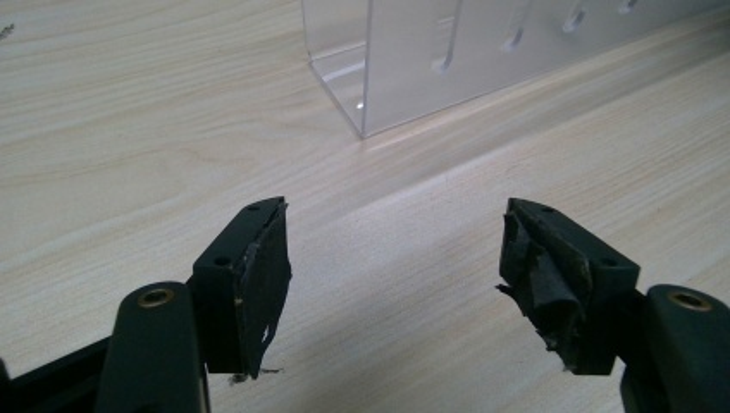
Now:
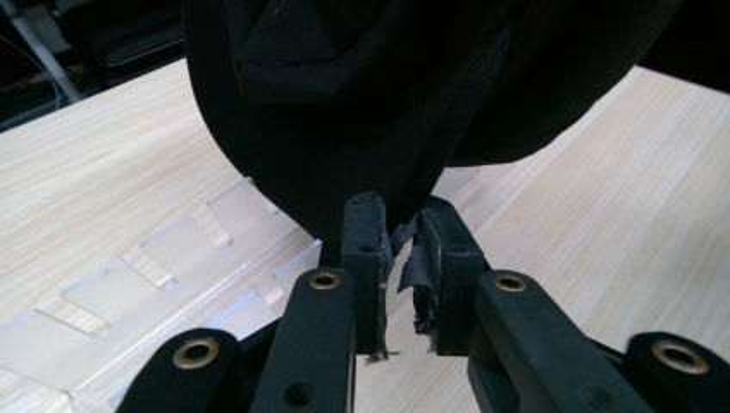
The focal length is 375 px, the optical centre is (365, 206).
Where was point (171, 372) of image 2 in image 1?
on the gripper
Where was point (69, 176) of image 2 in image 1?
out of view
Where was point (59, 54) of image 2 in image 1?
out of view
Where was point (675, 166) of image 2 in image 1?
out of view
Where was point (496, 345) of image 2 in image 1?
on the gripper
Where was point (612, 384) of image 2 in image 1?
on the gripper
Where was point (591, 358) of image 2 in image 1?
on the gripper
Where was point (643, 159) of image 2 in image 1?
out of view
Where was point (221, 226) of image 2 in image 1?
out of view
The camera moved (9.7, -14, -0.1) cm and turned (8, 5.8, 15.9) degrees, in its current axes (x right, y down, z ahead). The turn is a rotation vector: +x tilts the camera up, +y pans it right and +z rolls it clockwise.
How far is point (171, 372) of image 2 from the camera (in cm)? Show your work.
Match in image 1: it moves with the camera, so can't triangulate
Depth ≈ 5.4 cm
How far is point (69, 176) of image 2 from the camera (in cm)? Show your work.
Match in image 1: out of view, so can't triangulate
Depth ≈ 32.7 cm
